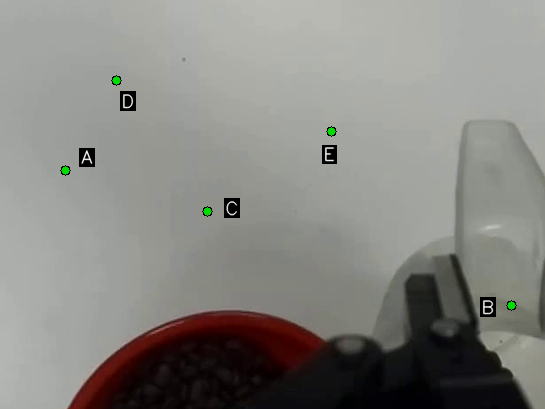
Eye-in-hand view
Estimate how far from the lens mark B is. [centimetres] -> 15.8 cm.
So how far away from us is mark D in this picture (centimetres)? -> 37.8 cm.
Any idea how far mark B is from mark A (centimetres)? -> 27.9 cm.
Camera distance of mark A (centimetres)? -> 37.5 cm.
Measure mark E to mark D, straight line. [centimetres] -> 12.1 cm.
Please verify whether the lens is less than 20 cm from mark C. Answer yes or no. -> No.
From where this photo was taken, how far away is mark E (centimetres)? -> 39.1 cm.
